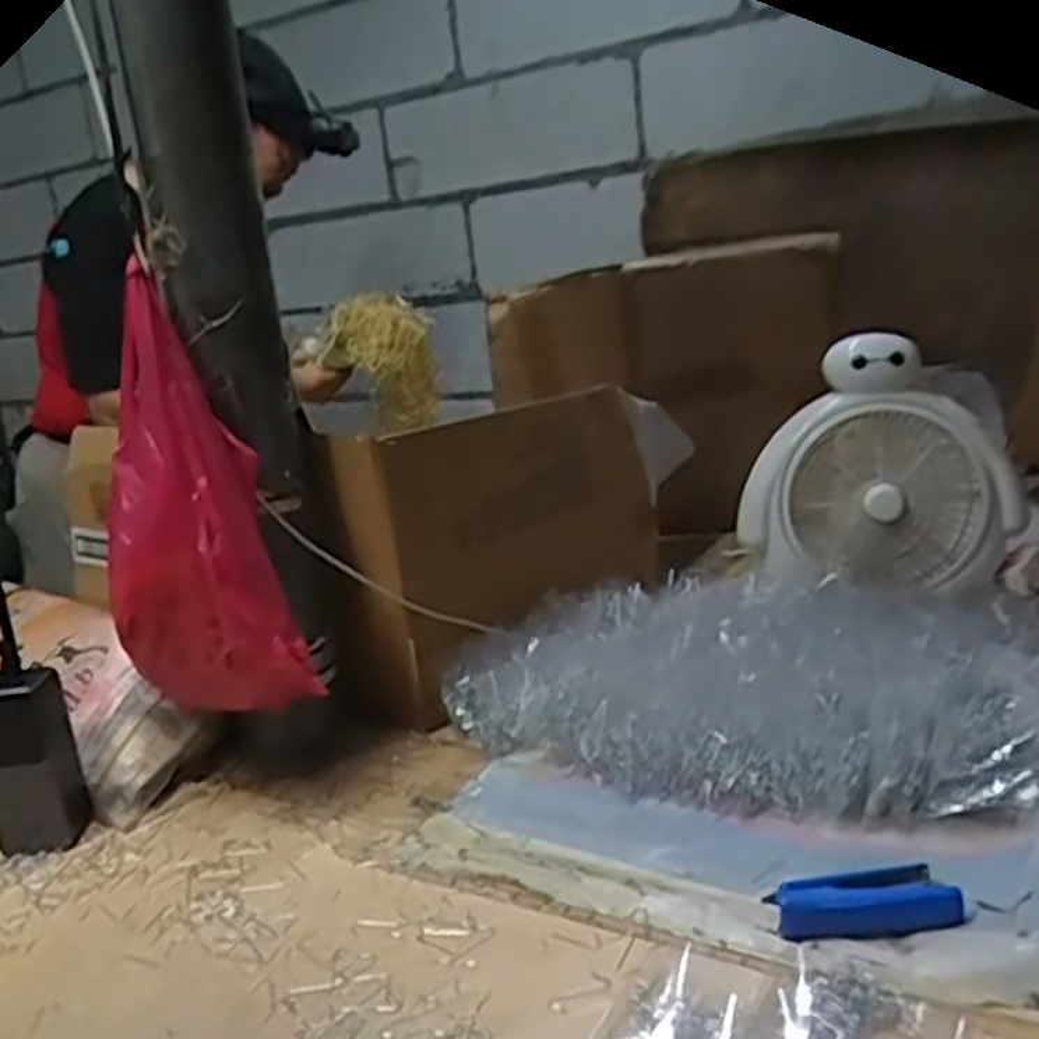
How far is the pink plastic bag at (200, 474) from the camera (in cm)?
72.8
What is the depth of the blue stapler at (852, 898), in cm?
57.3
